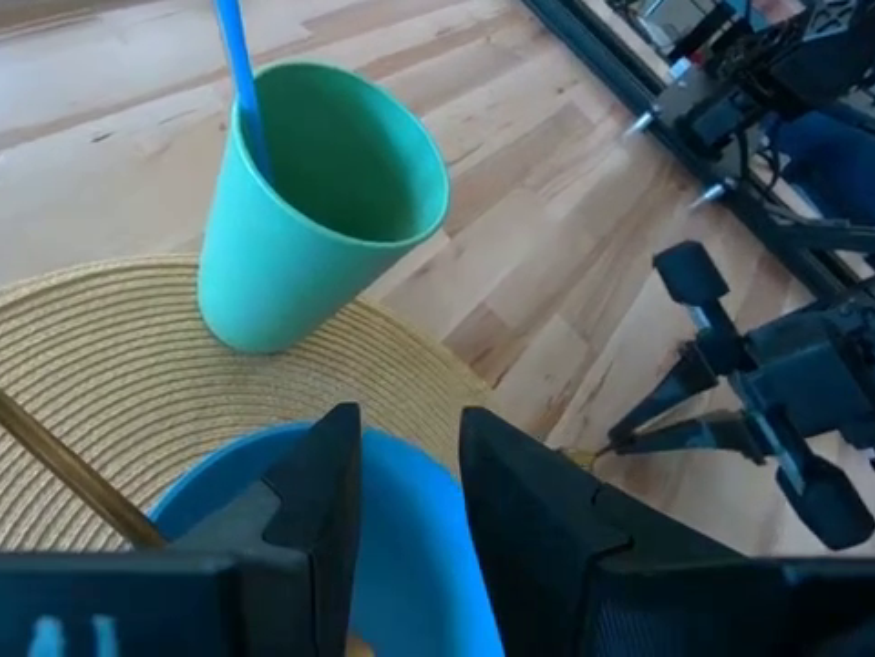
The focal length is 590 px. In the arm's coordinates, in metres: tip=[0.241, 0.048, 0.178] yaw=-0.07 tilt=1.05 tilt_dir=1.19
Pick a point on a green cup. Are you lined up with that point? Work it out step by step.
Green cup: at (308, 234)
Spot straight below the gripper: (182, 611)
Error right in the picture ≈ -0.008 m, ignoring height (the point only appears right of the landing spot because of the viewpoint)
Error up in the picture ≈ 0.093 m
Picture right, in the arm's axes = (cos(yaw), sin(yaw)) = (cos(-0.07), sin(-0.07)) = (0.998, -0.070)
Picture up, in the arm's axes = (-sin(yaw), cos(yaw)) = (0.070, 0.998)
Move = error right · picture right + error up · picture up = -0.008 · (0.998, -0.070) + 0.093 · (0.070, 0.998) = (-0.001, 0.093) m
Goal = tip + move = (0.241, 0.048) + (-0.001, 0.093) = (0.240, 0.141) m
Distance to move = √((-0.001)² + 0.093²) = 0.093 m
Lined up (within 0.02 m)? 0.093 ≥ 0.02, so no
